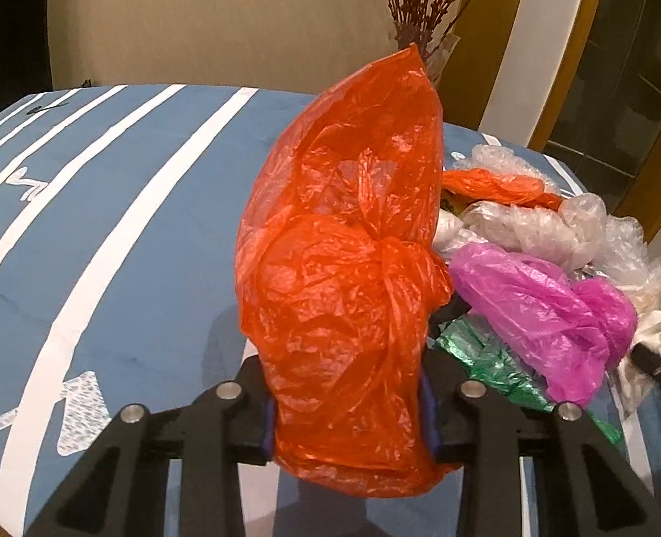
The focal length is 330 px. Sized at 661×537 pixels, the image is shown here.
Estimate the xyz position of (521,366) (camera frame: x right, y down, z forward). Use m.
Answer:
(0.104, 0.056, 0.156)

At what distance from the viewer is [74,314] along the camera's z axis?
0.548 ft

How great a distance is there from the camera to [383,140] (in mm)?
101

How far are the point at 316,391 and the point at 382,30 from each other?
36.48 inches

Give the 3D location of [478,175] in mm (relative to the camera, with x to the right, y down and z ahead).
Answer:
(131, -81, 265)

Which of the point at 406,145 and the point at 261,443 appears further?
the point at 406,145

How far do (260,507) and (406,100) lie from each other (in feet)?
0.580

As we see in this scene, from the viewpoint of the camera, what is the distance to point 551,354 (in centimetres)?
14.5

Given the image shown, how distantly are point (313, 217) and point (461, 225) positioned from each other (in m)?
0.162

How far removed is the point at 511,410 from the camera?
0.066 meters

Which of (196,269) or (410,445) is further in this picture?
(196,269)

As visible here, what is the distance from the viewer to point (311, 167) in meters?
0.102

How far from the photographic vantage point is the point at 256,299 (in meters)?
0.091

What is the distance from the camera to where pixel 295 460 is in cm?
8.1

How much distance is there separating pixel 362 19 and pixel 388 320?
90.7 cm

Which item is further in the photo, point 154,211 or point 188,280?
point 154,211

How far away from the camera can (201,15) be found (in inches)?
26.93
